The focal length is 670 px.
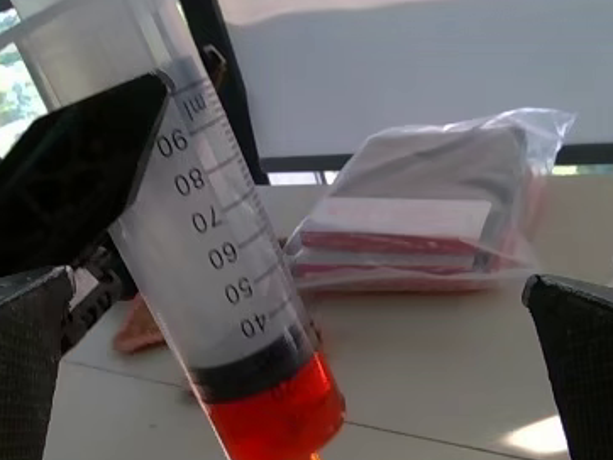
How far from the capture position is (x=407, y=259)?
57.3 cm

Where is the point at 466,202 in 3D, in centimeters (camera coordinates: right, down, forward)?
(14.1, -2.4, 61.7)

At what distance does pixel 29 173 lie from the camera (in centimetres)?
15.2

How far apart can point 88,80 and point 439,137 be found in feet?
1.84

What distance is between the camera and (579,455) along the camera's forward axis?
0.09 meters

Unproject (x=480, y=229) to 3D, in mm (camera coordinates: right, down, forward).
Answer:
(141, 0, 569)

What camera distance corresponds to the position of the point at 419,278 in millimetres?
570

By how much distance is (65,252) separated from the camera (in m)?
0.16

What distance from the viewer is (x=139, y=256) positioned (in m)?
0.18

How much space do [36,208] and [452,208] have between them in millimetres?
489

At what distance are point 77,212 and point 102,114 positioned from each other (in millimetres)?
24

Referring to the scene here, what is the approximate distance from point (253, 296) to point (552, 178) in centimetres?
59.6

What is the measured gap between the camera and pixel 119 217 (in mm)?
171

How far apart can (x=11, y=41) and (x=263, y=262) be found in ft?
0.29

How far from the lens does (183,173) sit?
0.17 metres

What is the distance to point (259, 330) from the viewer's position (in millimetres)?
185

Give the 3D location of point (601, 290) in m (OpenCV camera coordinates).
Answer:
(0.040, 0.008, 0.095)

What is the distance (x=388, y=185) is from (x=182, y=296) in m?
0.50
